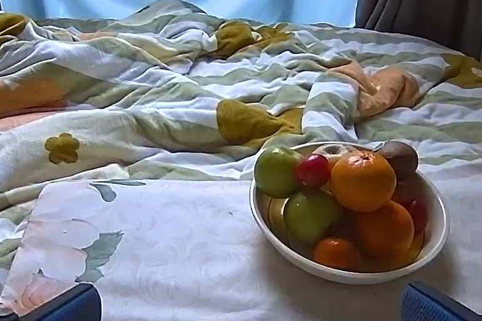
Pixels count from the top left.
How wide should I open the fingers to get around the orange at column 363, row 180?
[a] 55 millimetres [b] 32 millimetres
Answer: a
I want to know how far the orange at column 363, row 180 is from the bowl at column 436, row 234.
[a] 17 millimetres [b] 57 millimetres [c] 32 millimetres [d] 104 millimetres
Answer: d
